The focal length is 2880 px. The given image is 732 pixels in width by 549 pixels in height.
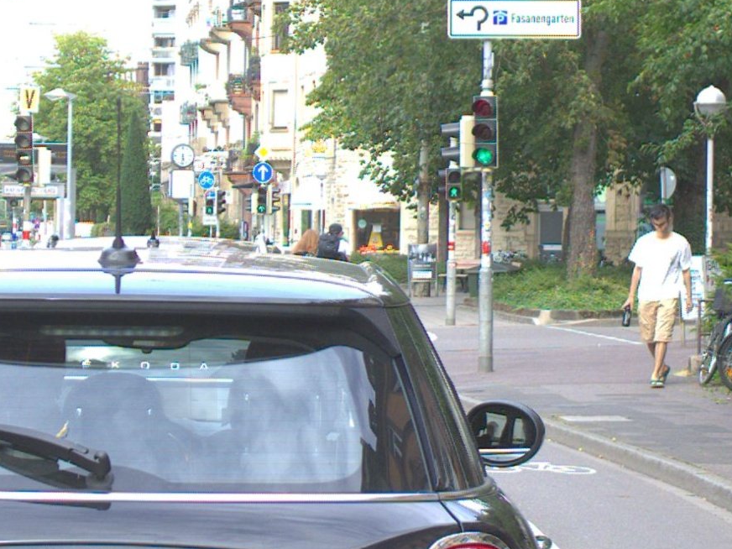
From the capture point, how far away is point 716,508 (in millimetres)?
16216

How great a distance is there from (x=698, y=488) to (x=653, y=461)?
1699 mm

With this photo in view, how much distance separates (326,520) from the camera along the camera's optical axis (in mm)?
4709

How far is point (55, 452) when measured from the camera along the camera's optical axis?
17.6 ft

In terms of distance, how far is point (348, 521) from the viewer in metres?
4.71

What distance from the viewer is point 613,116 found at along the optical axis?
2147 inches

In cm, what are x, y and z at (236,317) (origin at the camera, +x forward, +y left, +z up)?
(490, 22, -7)

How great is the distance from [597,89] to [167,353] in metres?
48.0

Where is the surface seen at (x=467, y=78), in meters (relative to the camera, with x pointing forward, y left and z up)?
(54.69, -1.93, 3.69)

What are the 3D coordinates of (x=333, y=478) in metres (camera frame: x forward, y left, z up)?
(4.82, 0.05, -0.34)

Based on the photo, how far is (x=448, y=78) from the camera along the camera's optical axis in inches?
2070

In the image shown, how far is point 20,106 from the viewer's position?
4579cm

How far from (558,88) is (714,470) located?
120 feet

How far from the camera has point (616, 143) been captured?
5461 centimetres

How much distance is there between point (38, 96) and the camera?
151 ft
